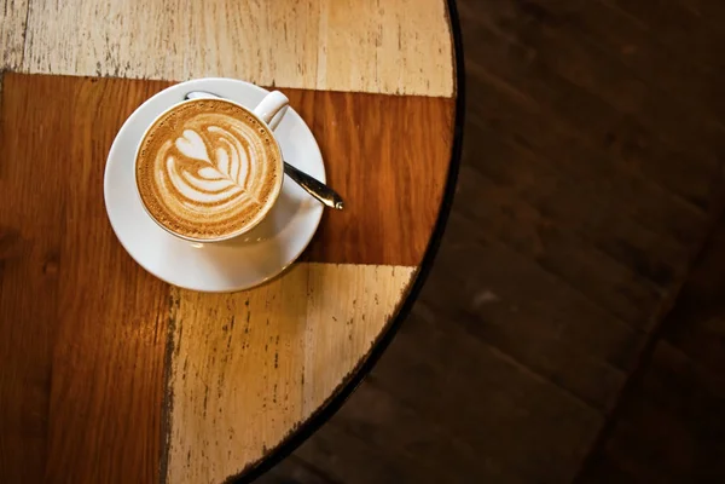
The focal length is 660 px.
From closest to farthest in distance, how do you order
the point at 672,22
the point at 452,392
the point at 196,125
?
the point at 196,125 < the point at 452,392 < the point at 672,22

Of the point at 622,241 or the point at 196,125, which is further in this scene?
the point at 622,241

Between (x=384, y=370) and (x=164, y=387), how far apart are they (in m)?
0.31

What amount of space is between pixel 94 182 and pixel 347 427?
43cm

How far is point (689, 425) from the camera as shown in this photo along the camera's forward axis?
1.05 metres

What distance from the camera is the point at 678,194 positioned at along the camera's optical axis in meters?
1.06

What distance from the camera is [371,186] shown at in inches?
23.5

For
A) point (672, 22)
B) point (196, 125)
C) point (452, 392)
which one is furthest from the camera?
point (672, 22)

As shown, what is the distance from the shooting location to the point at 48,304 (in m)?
0.55

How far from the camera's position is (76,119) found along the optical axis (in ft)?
1.91

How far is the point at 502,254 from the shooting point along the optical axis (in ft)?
3.22

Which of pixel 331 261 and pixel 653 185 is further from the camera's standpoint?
pixel 653 185

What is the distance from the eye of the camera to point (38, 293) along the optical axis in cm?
55

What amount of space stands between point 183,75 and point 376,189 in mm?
202

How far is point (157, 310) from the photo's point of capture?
566 mm

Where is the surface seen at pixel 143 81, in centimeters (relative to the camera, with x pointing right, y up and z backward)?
(-20, 14, -59)

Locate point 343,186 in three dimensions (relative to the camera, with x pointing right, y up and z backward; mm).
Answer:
(-17, 50, -594)

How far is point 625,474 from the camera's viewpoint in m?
1.03

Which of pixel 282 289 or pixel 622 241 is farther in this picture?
pixel 622 241

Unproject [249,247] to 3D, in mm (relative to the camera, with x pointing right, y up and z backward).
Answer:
(-98, -5, -569)

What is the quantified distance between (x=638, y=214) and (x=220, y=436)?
0.75m

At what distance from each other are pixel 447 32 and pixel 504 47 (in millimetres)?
433

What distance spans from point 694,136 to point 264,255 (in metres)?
0.82
